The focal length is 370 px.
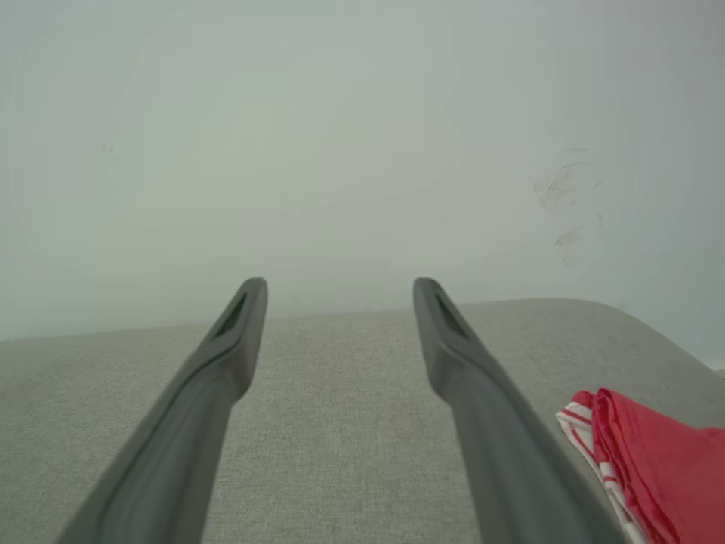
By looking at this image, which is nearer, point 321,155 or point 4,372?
point 4,372

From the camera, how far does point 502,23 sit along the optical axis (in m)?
0.539

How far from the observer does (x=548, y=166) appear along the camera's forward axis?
61.1 centimetres

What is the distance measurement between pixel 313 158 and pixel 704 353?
0.820 metres

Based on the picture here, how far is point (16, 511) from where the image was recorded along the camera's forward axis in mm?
240

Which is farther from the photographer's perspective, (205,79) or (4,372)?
(205,79)

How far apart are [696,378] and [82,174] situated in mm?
881

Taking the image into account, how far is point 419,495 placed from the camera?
0.809ft

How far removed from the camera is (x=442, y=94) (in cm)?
57.1

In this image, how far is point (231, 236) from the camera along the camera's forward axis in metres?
0.645

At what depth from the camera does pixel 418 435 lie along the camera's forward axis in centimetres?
29.1

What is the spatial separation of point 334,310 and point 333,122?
0.331 meters

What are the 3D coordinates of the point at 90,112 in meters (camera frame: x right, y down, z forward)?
(-0.452, -0.266, 0.569)

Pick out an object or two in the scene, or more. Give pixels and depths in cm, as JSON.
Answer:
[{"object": "garment", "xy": [699, 468], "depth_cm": 23.0}]

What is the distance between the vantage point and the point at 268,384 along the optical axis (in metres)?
0.358

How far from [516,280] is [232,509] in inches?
23.03

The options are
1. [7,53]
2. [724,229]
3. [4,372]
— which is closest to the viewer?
[4,372]

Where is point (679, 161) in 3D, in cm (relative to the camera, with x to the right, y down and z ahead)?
(50.8, -17.8, 60.9)
